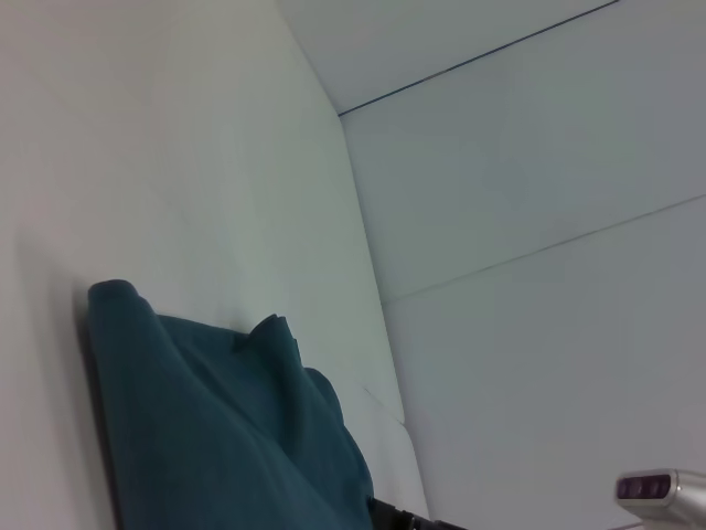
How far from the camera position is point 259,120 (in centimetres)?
70.0

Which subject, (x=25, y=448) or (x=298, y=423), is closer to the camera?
(x=25, y=448)

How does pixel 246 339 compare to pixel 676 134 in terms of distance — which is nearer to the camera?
pixel 246 339

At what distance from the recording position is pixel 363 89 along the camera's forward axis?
115.6 centimetres

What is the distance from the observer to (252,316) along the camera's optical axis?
503 mm

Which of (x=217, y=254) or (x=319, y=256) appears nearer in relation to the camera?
(x=217, y=254)

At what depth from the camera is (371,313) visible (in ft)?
3.054

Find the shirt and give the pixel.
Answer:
[211, 443]

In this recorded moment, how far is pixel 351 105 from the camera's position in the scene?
1.184m

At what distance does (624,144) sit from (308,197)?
19.64 inches

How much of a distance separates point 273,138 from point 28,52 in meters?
0.396

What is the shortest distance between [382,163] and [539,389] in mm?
463

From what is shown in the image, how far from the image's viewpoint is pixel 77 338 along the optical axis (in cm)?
30.2

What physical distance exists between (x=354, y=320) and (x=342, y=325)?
69 mm

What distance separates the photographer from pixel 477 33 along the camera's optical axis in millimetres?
1100

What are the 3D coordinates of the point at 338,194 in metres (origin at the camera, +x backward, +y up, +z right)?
(-0.975, 0.108, -0.010)

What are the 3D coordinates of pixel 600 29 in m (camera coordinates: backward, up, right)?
(-1.088, 0.384, 0.409)

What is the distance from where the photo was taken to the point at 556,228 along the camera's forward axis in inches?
38.17
